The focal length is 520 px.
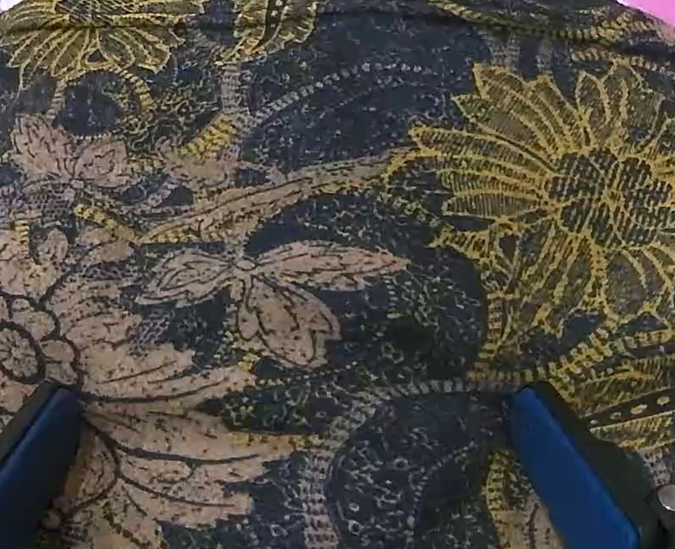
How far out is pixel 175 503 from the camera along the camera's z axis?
0.287 ft

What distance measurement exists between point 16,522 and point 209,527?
3.5cm

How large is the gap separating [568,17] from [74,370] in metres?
0.17

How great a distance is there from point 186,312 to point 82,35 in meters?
0.12

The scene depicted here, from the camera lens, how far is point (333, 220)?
119 millimetres

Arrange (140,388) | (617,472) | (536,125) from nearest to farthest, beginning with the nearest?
(617,472) → (140,388) → (536,125)

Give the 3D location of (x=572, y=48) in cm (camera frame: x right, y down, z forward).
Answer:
(7.3, -6.6, 13.5)

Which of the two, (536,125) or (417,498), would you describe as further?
(536,125)

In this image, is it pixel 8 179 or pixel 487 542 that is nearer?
pixel 487 542

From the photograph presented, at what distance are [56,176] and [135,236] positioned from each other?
37mm

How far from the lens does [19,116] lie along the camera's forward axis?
5.70 inches

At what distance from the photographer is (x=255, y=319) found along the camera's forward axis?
107mm

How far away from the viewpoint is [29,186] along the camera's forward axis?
0.13m

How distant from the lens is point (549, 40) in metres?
0.14

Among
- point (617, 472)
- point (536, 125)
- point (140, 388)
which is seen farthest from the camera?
point (536, 125)

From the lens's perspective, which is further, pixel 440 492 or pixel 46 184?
pixel 46 184

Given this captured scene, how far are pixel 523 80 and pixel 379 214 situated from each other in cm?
6.0

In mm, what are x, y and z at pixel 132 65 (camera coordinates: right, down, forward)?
(-65, -67, 147)

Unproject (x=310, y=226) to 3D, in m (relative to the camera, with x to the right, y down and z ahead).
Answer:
(-0.006, -0.011, 0.118)

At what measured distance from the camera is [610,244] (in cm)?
11.7

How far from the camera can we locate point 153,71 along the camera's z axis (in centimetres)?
14.5

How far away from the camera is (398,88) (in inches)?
5.23

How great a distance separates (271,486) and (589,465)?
57 mm
